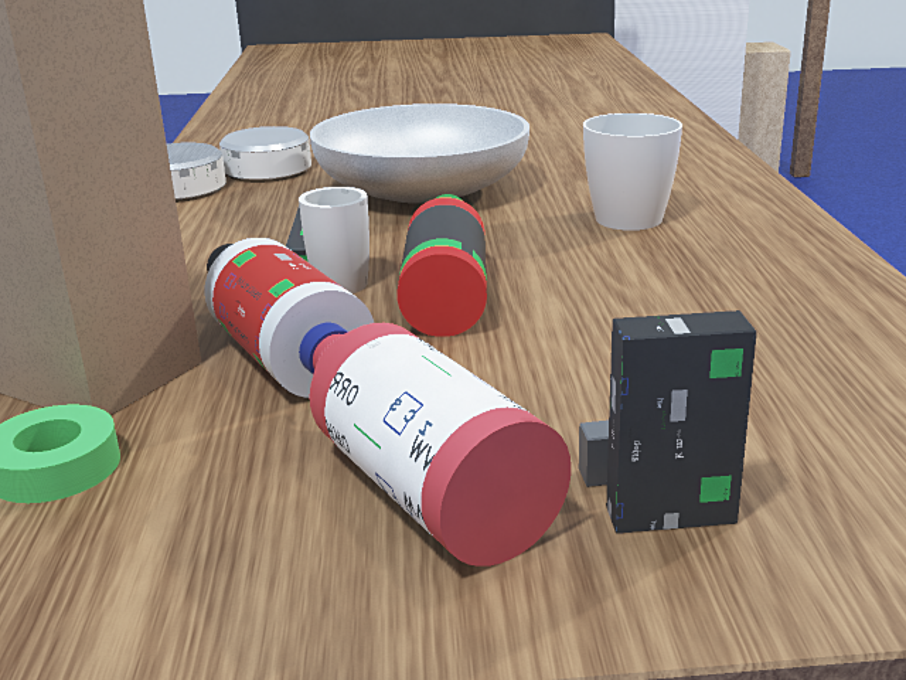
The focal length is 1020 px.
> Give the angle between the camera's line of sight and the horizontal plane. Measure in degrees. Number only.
25
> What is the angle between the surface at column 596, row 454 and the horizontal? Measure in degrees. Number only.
90
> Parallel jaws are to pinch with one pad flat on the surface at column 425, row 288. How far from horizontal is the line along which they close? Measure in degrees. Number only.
0
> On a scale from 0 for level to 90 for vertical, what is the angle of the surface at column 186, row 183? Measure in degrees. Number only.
90
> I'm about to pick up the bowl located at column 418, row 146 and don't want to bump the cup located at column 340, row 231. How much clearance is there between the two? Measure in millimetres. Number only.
110
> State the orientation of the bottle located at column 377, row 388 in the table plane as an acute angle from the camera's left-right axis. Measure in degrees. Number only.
58
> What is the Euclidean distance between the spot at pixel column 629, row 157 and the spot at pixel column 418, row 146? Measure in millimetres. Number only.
276
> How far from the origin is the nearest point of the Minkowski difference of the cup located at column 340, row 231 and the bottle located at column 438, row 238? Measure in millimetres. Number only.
25
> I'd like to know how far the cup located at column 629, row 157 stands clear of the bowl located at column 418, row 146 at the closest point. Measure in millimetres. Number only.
64
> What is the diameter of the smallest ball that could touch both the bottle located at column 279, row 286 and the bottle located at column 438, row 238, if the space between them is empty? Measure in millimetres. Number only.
38
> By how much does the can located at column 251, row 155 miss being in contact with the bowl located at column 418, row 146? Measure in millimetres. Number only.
37
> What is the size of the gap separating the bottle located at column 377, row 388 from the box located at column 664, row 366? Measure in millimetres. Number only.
20
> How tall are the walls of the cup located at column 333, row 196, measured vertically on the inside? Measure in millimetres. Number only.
60
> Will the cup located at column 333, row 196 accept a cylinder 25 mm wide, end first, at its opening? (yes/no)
yes
